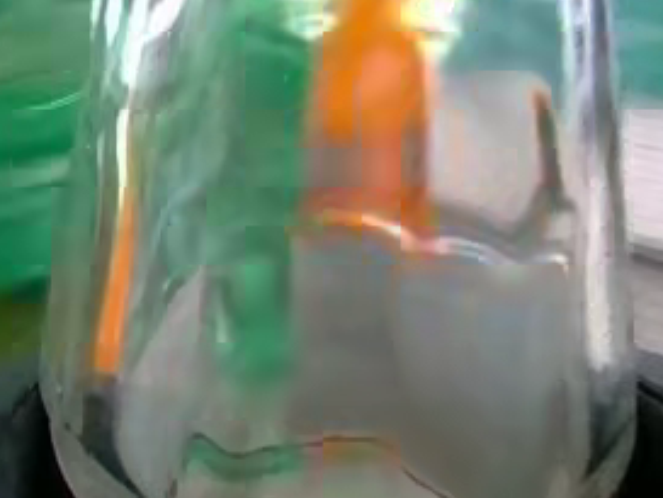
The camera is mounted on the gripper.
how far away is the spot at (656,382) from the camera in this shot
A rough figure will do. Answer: 8 cm
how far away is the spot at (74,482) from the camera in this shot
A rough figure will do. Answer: 7 cm
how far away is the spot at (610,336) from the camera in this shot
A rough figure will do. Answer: 7 cm
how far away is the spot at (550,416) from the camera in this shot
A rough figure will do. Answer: 7 cm
